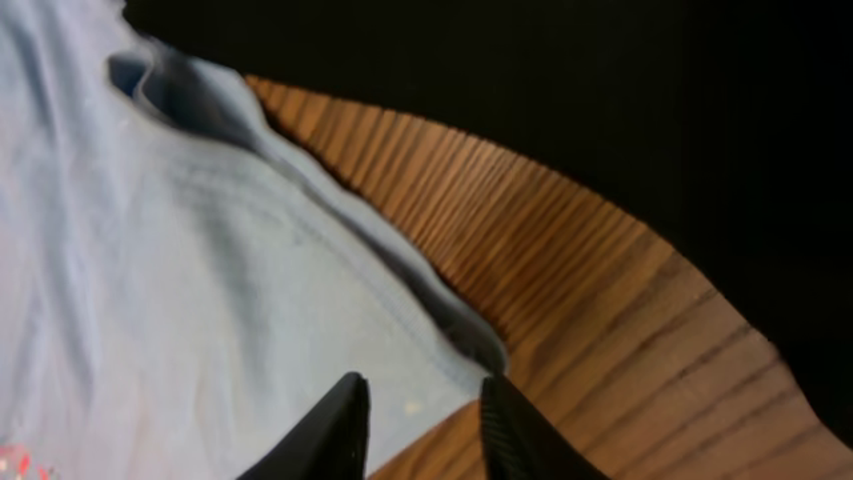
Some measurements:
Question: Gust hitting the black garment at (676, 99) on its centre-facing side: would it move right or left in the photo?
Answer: Right

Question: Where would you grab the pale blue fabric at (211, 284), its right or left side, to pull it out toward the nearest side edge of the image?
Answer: Left

